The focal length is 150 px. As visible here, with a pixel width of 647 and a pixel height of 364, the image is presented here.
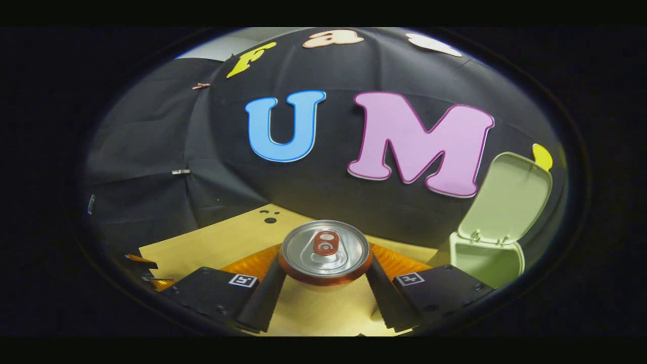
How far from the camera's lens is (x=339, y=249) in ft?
0.364

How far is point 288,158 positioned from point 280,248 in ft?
1.472

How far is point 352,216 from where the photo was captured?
52.8cm

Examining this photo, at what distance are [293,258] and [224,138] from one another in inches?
25.15

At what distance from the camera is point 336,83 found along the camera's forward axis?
310mm

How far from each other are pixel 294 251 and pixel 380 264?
6.7 centimetres

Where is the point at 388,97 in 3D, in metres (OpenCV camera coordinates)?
(0.161, -0.270, 0.271)

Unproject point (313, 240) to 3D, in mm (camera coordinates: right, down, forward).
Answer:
(-9, 42, 117)

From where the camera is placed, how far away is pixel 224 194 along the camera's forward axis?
2.312 ft

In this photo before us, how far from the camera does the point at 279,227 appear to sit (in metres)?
0.609

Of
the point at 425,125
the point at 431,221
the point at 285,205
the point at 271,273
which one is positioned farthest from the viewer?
the point at 285,205

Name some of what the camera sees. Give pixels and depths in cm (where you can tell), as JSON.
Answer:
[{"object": "pale green garbage bin", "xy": [488, 262]}, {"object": "wooden worktop", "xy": [227, 239], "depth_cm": 49.9}, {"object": "pop can", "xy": [325, 252], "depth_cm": 10.7}]

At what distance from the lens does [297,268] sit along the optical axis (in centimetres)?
9.5

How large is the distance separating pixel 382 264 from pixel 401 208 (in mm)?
363

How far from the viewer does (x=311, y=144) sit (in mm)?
449

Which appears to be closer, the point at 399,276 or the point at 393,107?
the point at 399,276

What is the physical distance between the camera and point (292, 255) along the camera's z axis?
0.346ft

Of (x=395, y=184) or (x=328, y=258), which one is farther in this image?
(x=395, y=184)
